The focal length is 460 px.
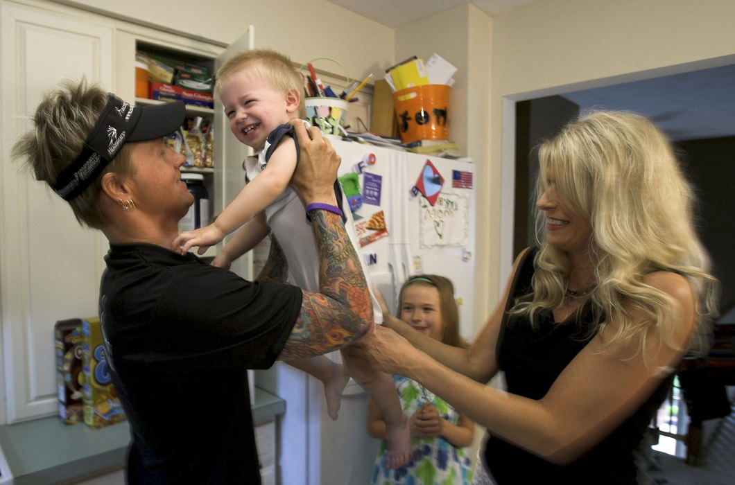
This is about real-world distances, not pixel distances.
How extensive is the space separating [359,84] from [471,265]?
1.11 meters

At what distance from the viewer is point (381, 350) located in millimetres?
869

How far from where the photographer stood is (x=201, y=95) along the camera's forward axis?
73.9 inches

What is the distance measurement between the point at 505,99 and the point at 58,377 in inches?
94.9

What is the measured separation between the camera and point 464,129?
2.46m

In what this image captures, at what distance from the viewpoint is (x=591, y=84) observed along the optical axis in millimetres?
2234

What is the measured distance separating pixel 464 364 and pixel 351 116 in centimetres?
182

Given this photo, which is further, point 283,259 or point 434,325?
point 434,325

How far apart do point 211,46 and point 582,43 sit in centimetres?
172

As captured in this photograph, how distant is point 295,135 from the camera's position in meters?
0.93

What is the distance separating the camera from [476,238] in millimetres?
2508

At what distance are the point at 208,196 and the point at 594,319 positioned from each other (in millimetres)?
1585

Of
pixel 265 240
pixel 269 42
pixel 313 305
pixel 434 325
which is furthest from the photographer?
pixel 269 42

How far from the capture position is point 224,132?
1732 mm

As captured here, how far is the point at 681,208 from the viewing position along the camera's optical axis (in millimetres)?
780

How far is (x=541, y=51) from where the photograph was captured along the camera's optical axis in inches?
93.0

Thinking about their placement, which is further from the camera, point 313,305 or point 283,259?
point 283,259

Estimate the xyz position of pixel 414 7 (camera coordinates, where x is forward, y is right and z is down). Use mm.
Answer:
(2430, 251, -1245)

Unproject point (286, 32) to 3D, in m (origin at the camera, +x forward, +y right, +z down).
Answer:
(2.17, -0.38, -0.99)

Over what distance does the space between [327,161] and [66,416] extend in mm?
1308

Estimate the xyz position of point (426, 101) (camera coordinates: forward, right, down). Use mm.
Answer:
(2342, 299, -719)

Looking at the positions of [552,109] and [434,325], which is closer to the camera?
[434,325]

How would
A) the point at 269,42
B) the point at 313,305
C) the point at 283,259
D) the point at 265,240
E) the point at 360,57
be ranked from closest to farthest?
the point at 313,305 → the point at 283,259 → the point at 265,240 → the point at 269,42 → the point at 360,57
